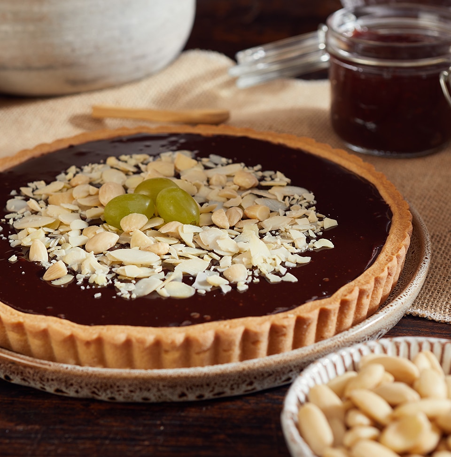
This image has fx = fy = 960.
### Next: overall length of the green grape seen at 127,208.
~2.5 cm

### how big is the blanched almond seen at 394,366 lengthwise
~2.3 cm

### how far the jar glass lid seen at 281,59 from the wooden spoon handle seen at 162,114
~9.1 cm

